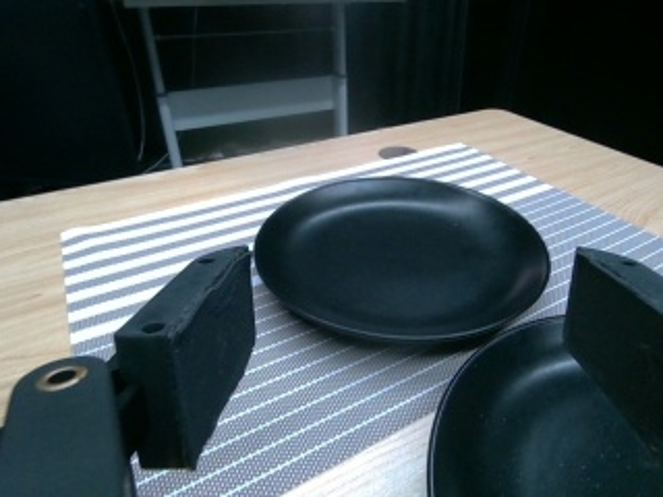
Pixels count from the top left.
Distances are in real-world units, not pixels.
<question>Kindly provide the distance between the point at (610, 154) and the point at (202, 344). Tell me briefly.</question>
<answer>Straight line: 601 mm.</answer>
<question>Kindly provide the distance between the point at (94, 96) and the point at (59, 212). Tell me briefly.</question>
<answer>Straight line: 1205 mm.</answer>
<question>Kindly provide the distance between the point at (297, 38) and the point at (21, 266). Tell me briefly.</question>
<answer>Straight line: 1864 mm.</answer>
<question>Give the range difference of the point at (94, 96) relative to the point at (494, 235). Tell me briefly.</question>
<answer>About 1088 mm further away.</answer>
<question>I need to know which of the point at (297, 38) and the point at (610, 154) is farther from the camera. Tell me briefly.</question>
<answer>The point at (297, 38) is deeper.</answer>
<question>Estimate the extra distance from the camera to the point at (59, 212) compared with the point at (21, 266). Tell me briefly.</question>
<answer>Estimated 70 mm.</answer>
